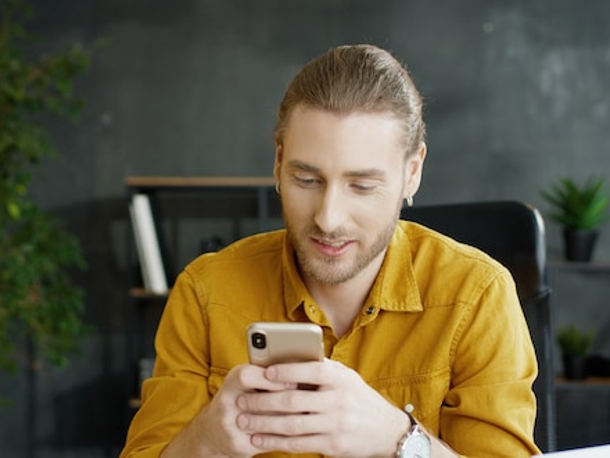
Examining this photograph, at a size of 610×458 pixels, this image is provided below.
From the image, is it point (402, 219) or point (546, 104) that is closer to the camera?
point (402, 219)

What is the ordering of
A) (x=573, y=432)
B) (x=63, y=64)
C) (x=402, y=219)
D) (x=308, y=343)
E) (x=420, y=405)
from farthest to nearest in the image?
(x=573, y=432)
(x=63, y=64)
(x=402, y=219)
(x=420, y=405)
(x=308, y=343)

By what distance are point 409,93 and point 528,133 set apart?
2.57m

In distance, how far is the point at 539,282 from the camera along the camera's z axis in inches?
60.8

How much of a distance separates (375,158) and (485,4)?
2.70m

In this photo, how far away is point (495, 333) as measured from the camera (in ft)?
4.40

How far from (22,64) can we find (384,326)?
2.52 meters

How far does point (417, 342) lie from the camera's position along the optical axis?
4.53ft

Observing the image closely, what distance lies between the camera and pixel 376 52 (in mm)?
1364

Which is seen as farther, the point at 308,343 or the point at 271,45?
the point at 271,45

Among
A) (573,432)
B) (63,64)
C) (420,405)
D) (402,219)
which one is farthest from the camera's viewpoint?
(573,432)

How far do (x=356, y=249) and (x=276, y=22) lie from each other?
2574 mm

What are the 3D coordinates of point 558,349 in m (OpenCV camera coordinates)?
(1.02, 0.49, 3.79)

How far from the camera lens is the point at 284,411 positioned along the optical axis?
1.08m

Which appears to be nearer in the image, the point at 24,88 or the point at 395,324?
the point at 395,324

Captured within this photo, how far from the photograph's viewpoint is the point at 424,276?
1427 millimetres

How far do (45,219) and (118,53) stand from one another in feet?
2.82

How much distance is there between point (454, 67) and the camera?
149 inches

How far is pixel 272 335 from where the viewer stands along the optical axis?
1048 mm

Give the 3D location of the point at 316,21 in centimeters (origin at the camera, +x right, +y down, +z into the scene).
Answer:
(5, -84, 375)

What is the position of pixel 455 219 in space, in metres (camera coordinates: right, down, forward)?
(0.26, -0.02, 1.63)

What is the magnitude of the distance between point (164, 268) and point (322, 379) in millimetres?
2429

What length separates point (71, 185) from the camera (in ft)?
12.1
